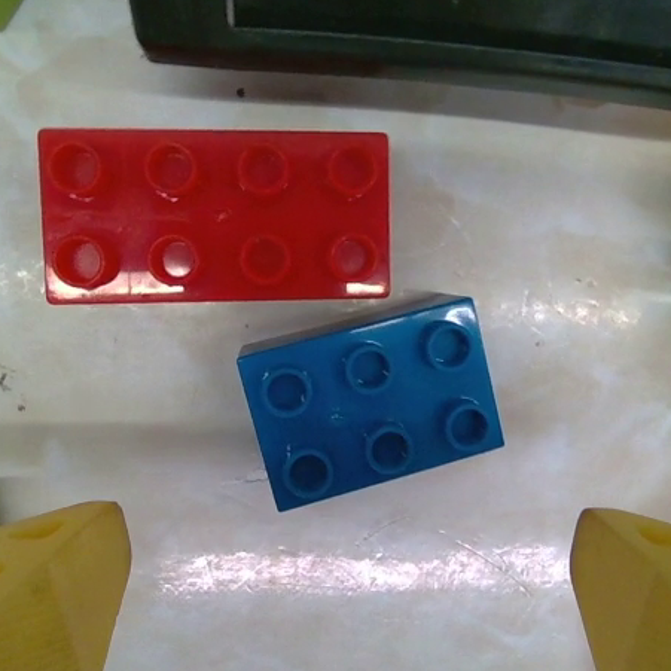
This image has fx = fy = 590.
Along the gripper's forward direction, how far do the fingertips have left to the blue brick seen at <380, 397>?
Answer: 2.7 centimeters.
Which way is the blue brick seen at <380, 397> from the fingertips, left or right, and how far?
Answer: 0.6 centimeters right.
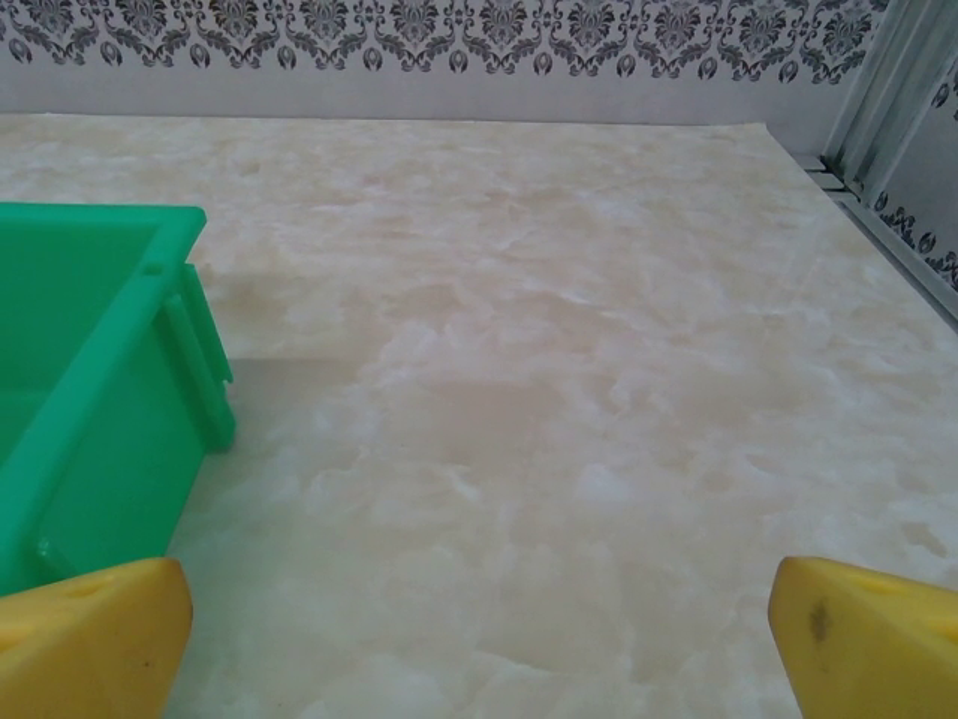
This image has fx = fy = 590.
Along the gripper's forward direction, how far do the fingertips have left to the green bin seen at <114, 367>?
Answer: 5.7 centimeters.
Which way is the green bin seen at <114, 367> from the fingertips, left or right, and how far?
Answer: 8.7 centimeters left.
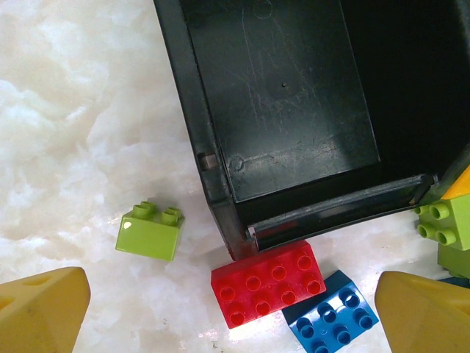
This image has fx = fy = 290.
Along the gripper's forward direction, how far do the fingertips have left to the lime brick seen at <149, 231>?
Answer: 5.7 centimeters.
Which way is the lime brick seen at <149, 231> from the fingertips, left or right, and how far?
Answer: 4.4 centimeters left.
